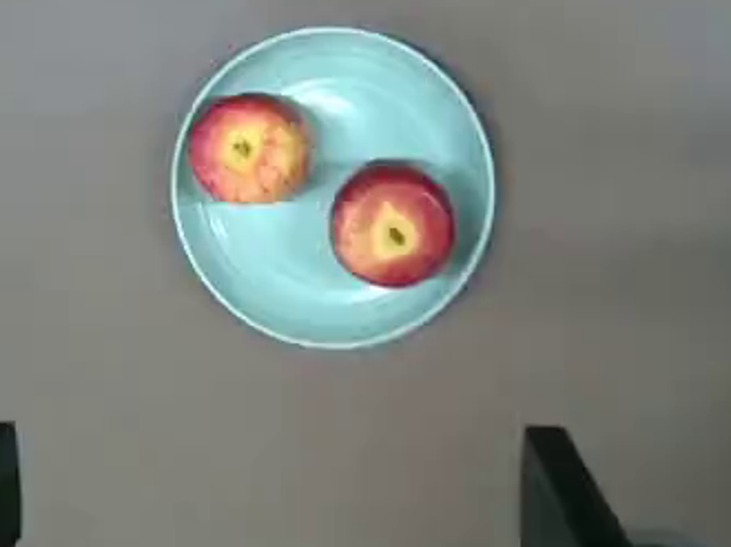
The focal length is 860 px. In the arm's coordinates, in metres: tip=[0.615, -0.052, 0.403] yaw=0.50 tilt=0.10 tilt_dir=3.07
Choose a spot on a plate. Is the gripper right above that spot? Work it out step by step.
Plate: pixel (373, 98)
Going straight down, the gripper lands at: (363, 207)
Error right in the image ≈ 0.003 m
Error up in the image ≈ 0.061 m
Image right, in the arm's axes = (cos(yaw), sin(yaw)) = (cos(0.50), sin(0.50)) = (0.878, 0.479)
Image up, in the arm's axes = (-sin(yaw), cos(yaw)) = (-0.479, 0.878)
Move = error right × image right + error up × image up = 0.003 × (0.878, 0.479) + 0.061 × (-0.479, 0.878) = (-0.027, 0.055) m
New position = tip + move = (0.615, -0.052) + (-0.027, 0.055) = (0.588, 0.003) m
Length of the move = √((-0.027)² + 0.055²) = 0.061 m
Lined up (within 0.02 m)? 0.061 ≥ 0.02, so no
